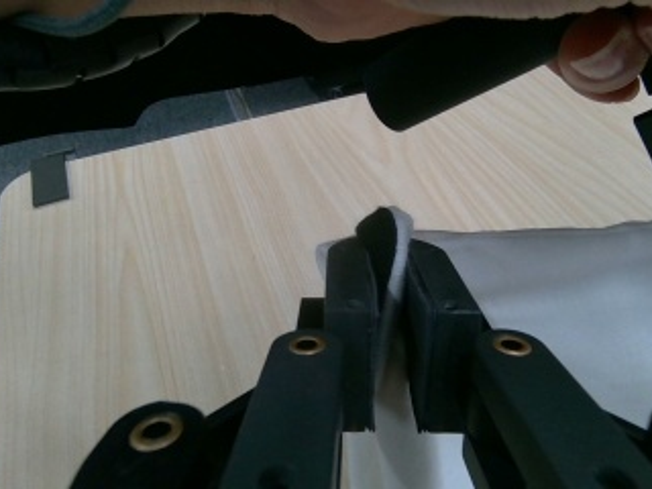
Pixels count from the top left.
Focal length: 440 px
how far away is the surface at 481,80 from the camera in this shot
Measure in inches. 4.5 inches
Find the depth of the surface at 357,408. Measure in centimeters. 7.8 centimeters
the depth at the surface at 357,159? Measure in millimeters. 299 millimeters
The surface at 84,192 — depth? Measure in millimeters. 282 millimeters
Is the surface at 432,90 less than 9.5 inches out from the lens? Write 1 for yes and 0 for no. 1
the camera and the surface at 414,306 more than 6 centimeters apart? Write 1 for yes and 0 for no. 1
